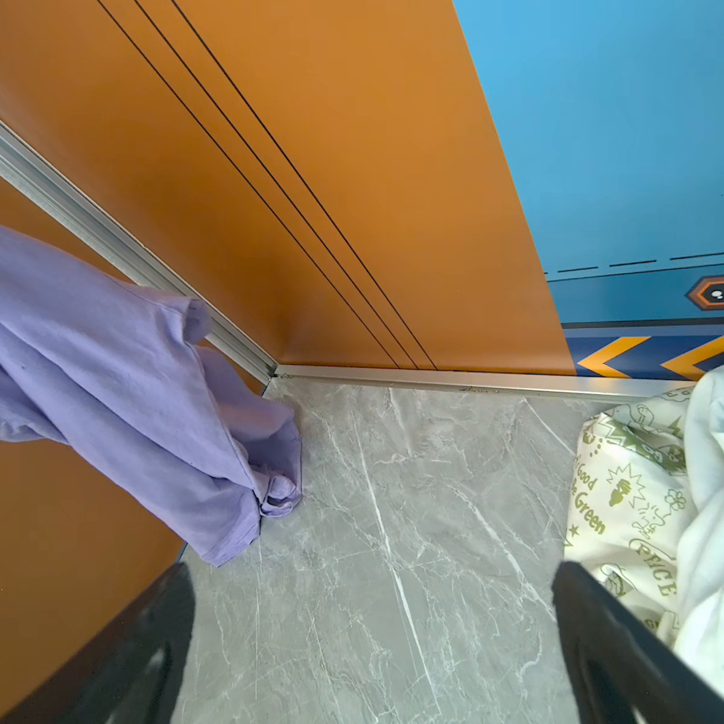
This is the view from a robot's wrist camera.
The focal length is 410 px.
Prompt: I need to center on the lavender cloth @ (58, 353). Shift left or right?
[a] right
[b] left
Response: [b]

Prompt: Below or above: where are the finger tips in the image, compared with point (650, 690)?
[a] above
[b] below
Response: [a]

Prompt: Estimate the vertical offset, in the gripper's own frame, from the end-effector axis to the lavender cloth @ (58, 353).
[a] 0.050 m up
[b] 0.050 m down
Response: [b]

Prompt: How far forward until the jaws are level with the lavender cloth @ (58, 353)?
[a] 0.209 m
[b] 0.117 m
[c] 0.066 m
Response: [a]

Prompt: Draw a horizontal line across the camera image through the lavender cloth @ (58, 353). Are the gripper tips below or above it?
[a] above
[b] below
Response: [b]

